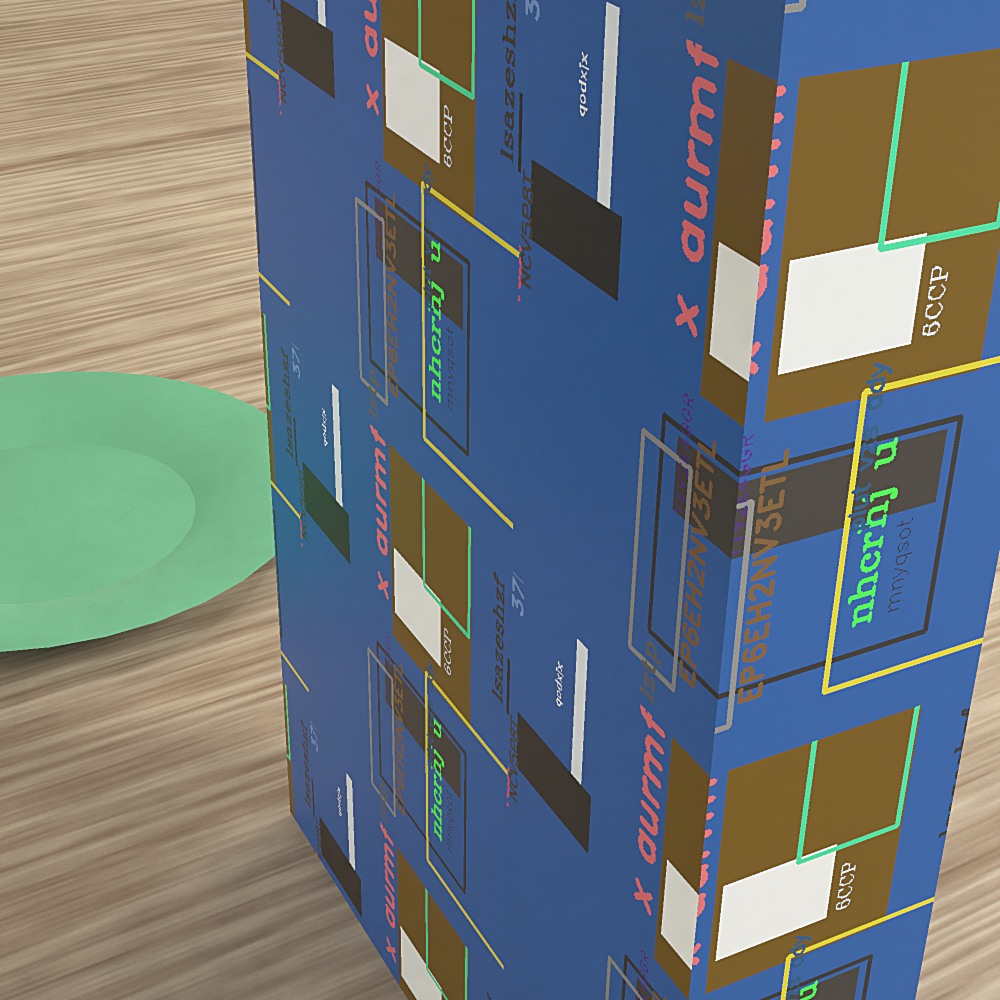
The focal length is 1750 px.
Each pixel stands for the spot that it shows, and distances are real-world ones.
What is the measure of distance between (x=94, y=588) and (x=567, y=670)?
0.316 m

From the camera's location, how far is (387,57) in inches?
12.48

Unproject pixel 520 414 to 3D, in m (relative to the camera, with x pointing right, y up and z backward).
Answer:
(0.004, 0.015, -0.300)

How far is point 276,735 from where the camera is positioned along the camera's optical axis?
525 mm

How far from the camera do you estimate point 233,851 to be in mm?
480

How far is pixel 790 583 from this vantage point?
0.257 meters

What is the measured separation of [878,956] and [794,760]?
59 mm

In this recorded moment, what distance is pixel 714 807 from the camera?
10.72 inches

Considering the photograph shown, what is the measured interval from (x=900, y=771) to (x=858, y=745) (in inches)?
0.53

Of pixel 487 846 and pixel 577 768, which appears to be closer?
pixel 577 768

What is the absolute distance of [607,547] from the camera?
0.282m

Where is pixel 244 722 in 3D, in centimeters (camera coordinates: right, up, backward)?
(-7.8, -6.8, -53.0)

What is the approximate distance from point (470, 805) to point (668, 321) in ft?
0.487

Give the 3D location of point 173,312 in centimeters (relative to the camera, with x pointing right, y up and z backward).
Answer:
(-14.7, 8.5, -78.9)

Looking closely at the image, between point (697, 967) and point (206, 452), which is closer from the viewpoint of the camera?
point (697, 967)

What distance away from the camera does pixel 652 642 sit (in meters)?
0.276

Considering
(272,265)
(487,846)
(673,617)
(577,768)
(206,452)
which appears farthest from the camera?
(206,452)

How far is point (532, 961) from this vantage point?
352mm

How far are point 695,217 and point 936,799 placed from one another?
0.119 m

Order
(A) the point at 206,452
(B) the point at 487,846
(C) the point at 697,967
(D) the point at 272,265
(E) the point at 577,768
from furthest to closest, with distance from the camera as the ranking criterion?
(A) the point at 206,452 → (D) the point at 272,265 → (B) the point at 487,846 → (E) the point at 577,768 → (C) the point at 697,967

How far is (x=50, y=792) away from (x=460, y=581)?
0.211 m

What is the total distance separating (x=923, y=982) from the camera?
17.41 inches
